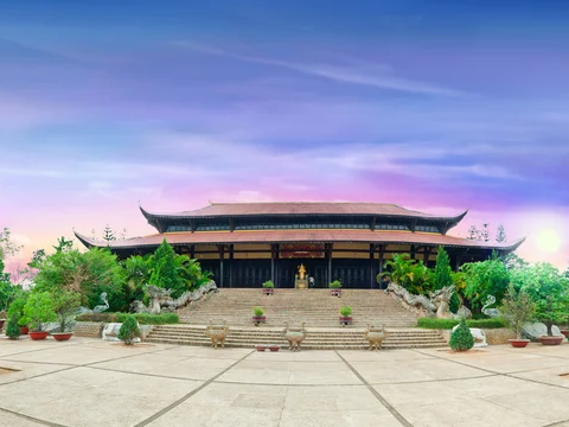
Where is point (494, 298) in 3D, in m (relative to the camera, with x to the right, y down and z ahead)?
(11.82, 4.77, 25.87)

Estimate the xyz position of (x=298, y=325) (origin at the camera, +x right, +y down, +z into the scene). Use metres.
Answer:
(0.75, 6.07, 25.30)

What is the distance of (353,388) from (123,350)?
1119 centimetres

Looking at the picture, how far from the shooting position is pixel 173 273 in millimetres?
30504

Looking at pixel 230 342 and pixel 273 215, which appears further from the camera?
pixel 273 215

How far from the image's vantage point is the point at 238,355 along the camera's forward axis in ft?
59.0

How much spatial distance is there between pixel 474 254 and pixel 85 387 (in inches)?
1444

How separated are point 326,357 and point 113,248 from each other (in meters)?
28.2

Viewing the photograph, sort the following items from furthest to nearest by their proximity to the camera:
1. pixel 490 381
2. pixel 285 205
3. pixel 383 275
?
pixel 285 205 > pixel 383 275 > pixel 490 381

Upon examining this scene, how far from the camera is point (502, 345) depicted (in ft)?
71.0

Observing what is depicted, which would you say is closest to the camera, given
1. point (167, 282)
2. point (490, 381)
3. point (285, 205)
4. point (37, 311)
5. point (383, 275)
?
point (490, 381)

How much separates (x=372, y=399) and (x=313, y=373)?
12.5 ft

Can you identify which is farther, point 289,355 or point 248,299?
point 248,299

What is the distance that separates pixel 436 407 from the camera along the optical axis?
9.46 meters

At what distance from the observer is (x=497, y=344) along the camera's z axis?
22184 millimetres

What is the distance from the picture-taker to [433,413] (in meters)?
8.99

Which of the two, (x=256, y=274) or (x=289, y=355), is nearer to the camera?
(x=289, y=355)

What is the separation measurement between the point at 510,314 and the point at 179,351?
15033mm

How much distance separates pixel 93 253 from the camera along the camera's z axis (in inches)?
1061

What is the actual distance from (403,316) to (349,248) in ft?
41.5

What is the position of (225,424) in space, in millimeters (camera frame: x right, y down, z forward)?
(-1042, 3755, 8374)

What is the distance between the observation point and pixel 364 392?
1111 cm

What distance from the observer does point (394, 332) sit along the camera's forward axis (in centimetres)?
2201
